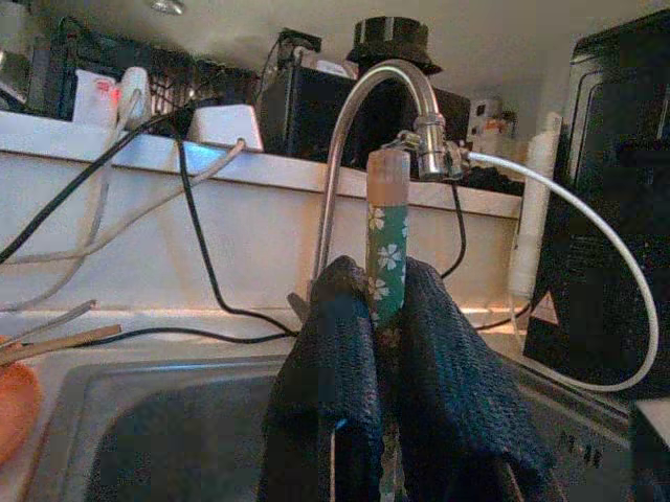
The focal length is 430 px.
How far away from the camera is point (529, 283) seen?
0.610m

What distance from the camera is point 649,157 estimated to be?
473 mm

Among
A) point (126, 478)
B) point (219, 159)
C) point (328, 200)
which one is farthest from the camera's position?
point (328, 200)

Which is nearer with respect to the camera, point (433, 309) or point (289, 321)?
point (433, 309)

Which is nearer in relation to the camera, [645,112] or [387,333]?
[387,333]

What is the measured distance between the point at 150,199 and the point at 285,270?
18.8cm

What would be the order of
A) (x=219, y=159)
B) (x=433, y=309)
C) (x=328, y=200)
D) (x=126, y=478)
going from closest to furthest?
(x=433, y=309) < (x=126, y=478) < (x=219, y=159) < (x=328, y=200)

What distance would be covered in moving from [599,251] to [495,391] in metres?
0.541

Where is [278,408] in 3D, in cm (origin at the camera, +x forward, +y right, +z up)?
(6.3, -0.9, -2.3)

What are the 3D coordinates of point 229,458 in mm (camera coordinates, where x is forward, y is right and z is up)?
(446, -117, -221)

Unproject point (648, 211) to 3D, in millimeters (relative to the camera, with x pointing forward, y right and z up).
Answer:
(467, 348, 45)

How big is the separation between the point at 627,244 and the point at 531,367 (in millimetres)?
202

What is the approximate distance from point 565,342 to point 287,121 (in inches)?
19.00

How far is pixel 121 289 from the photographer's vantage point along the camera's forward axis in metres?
0.472

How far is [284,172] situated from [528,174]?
275 millimetres

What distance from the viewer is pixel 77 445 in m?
0.302

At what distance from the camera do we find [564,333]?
547mm

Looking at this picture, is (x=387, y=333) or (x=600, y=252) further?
(x=600, y=252)

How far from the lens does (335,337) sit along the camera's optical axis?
0.220 feet

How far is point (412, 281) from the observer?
8.2cm

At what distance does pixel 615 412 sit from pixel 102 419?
0.517m

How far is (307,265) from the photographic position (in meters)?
0.571

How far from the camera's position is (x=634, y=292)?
18.61 inches
